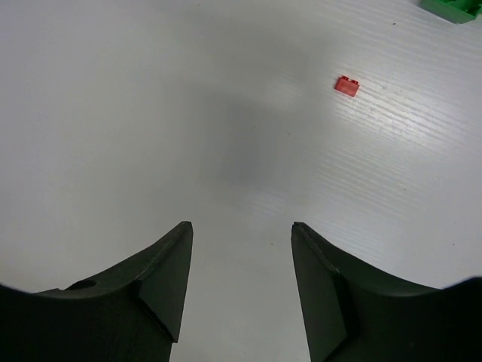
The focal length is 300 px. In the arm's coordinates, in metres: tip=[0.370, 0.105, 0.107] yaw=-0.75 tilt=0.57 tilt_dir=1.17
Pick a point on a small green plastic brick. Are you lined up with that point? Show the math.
Small green plastic brick: at (465, 13)
Going straight down, the gripper lands at: (271, 165)
Offset right in the picture ≈ 0.124 m
Offset up in the picture ≈ 0.111 m
Picture right, in the arm's axes = (cos(yaw), sin(yaw)) = (cos(-0.75), sin(-0.75)) = (0.732, -0.682)
Picture up, in the arm's axes = (-sin(yaw), cos(yaw)) = (0.682, 0.732)
Move = offset right × picture right + offset up × picture up = 0.124 × (0.732, -0.682) + 0.111 × (0.682, 0.732) = (0.166, -0.003) m
Target = tip + move = (0.370, 0.105) + (0.166, -0.003) = (0.536, 0.102) m
Length of the move = √(0.166² + (-0.003)²) = 0.166 m
Lined up (within 0.02 m)? 0.166 ≥ 0.02, so no
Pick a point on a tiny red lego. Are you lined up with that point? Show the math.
Tiny red lego: at (347, 86)
Going straight down, the gripper lands at: (271, 165)
Offset right in the picture ≈ 0.058 m
Offset up in the picture ≈ 0.067 m
Picture right, in the arm's axes = (cos(yaw), sin(yaw)) = (cos(-0.75), sin(-0.75)) = (0.732, -0.682)
Picture up, in the arm's axes = (-sin(yaw), cos(yaw)) = (0.682, 0.732)
Move = offset right × picture right + offset up × picture up = 0.058 × (0.732, -0.682) + 0.067 × (0.682, 0.732) = (0.088, 0.009) m
Target = tip + move = (0.370, 0.105) + (0.088, 0.009) = (0.458, 0.114) m
Length of the move = √(0.088² + 0.009²) = 0.088 m
Lined up (within 0.02 m)? 0.088 ≥ 0.02, so no
